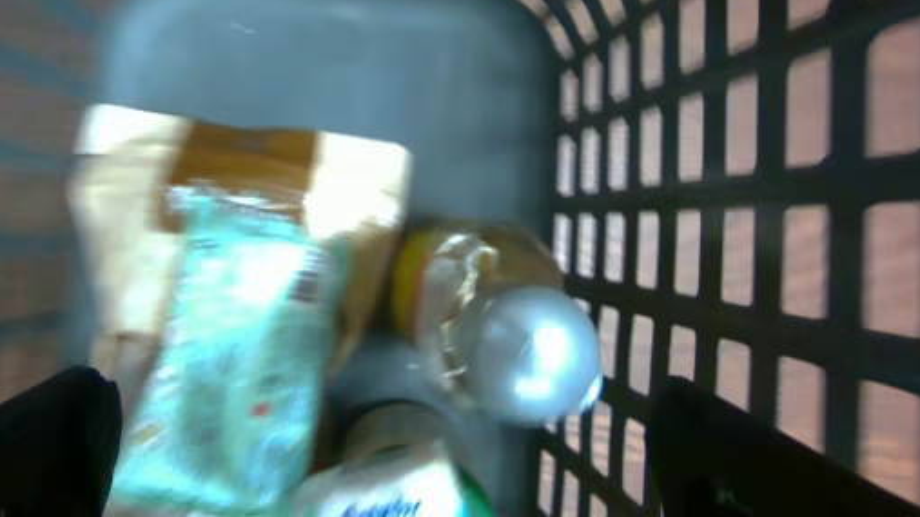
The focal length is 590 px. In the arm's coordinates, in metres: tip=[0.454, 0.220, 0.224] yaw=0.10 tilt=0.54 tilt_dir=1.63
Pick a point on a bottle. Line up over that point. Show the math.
Bottle: pixel (503, 334)
Spot straight below the gripper: (364, 296)
Offset right in the picture: about 0.031 m
Offset up in the picture: about 0.005 m, after correcting for the viewing angle (in raw pixels, the point is below the landing spot)
Picture right, in the arm's axes = (cos(yaw), sin(yaw)) = (cos(0.10), sin(0.10)) = (0.995, 0.100)
Picture up, in the arm's axes = (-sin(yaw), cos(yaw)) = (-0.100, 0.995)
Move = offset right * picture right + offset up * picture up = 0.031 * (0.995, 0.100) + 0.005 * (-0.100, 0.995) = (0.030, 0.008) m
Target = tip + move = (0.454, 0.220) + (0.030, 0.008) = (0.484, 0.228) m
Distance to move = sqrt(0.030^2 + 0.008^2) = 0.031 m
Already lined up (within 0.02 m)? 0.031 >= 0.02, so no
